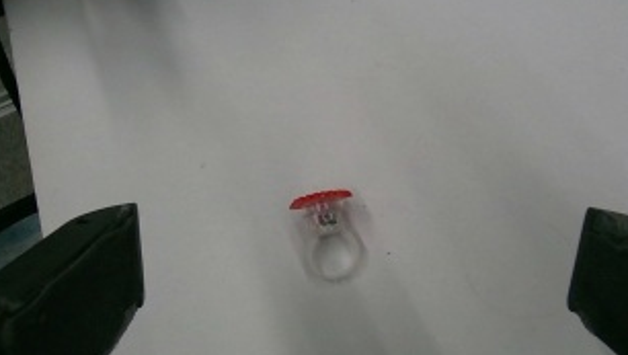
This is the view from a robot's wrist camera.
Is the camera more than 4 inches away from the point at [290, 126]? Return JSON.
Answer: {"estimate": true}
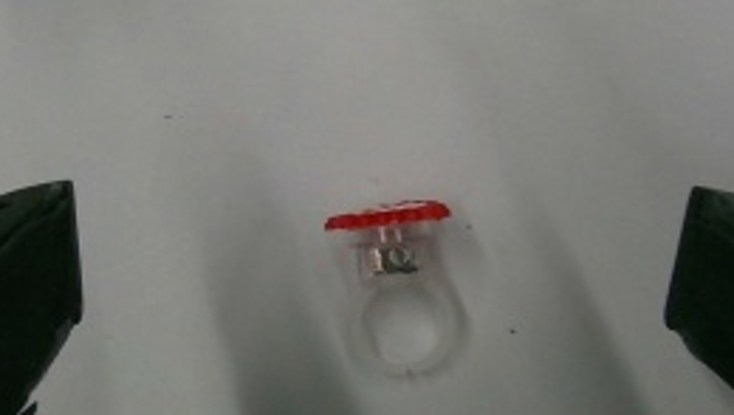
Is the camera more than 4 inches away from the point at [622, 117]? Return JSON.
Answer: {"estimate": true}
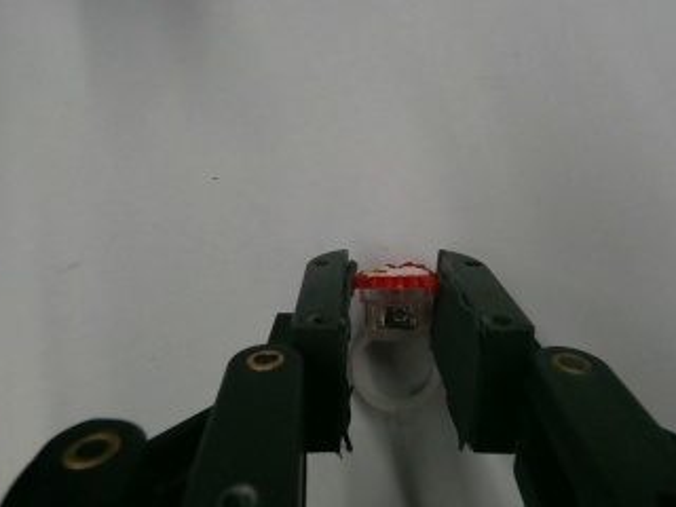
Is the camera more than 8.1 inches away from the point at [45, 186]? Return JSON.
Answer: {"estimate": false}
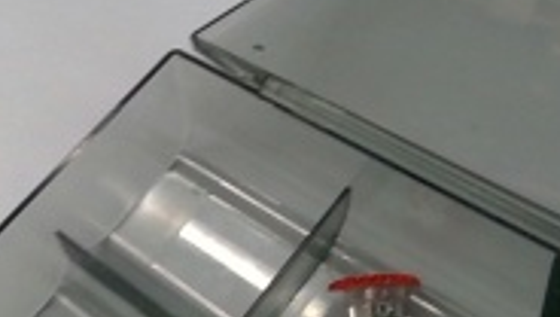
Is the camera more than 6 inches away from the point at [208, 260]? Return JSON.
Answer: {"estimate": true}
